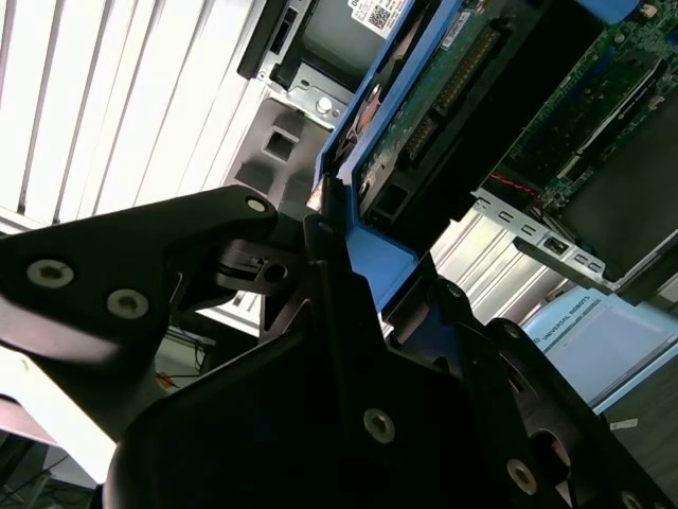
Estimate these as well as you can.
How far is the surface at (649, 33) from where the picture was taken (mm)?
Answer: 377 millimetres
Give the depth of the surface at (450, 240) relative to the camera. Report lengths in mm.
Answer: 510 millimetres
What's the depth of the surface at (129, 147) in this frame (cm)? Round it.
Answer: 46 centimetres
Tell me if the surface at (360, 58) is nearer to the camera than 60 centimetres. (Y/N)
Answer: Y
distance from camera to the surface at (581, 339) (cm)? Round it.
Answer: 55 centimetres
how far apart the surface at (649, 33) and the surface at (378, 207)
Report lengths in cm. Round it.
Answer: 41 centimetres
